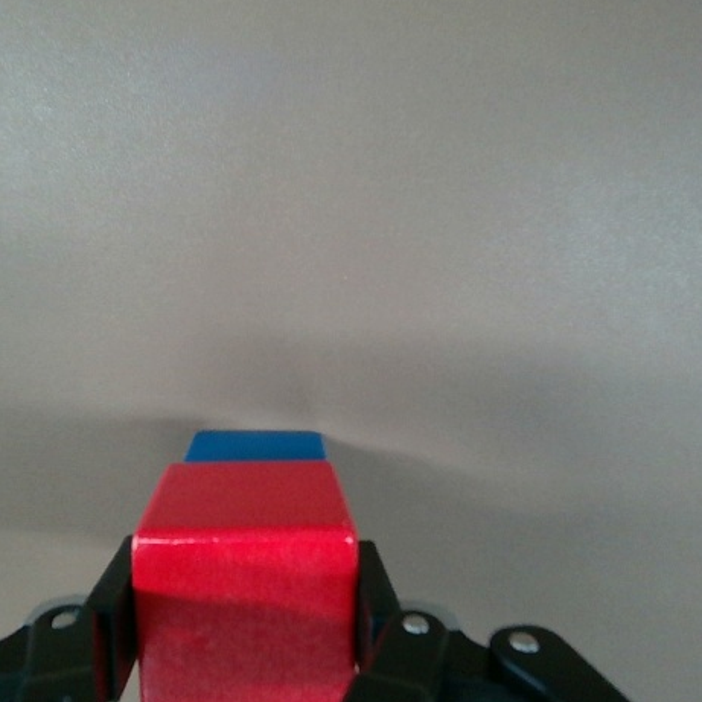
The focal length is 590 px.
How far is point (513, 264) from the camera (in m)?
0.219
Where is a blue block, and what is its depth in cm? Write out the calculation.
Position in the image: (255, 445)
Endpoints: (189, 446), (323, 444)
Span in pixels = √((323 - 189)² + (446 - 444)²) = 134 px
True span ≈ 4.8 cm
Depth = focal length · true span / span in pixels = 590 · 4.8 / 134 = 21.1 cm
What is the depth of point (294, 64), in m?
0.203
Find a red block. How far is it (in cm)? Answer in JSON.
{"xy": [245, 576], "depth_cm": 13.2}
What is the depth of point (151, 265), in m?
0.214
